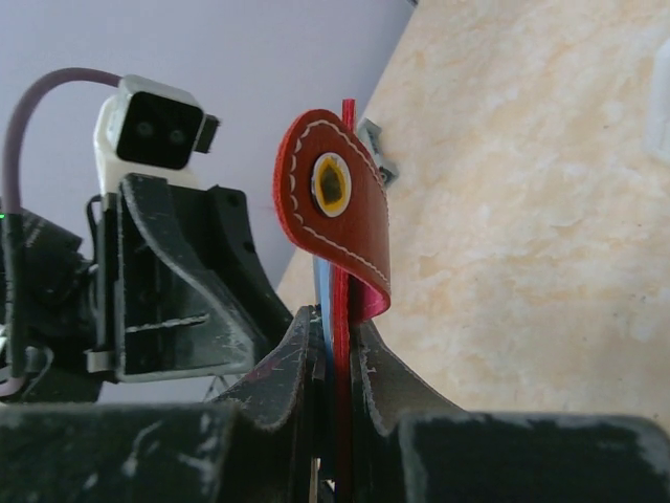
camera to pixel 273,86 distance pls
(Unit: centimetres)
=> approximately 75.0 cm
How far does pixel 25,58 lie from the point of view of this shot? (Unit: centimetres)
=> approximately 60.1 cm
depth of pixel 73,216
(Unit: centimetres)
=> approximately 65.5 cm
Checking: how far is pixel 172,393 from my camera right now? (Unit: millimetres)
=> approximately 759 mm
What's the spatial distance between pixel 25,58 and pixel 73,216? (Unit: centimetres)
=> approximately 21.2 cm
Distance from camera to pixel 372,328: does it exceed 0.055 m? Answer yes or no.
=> yes
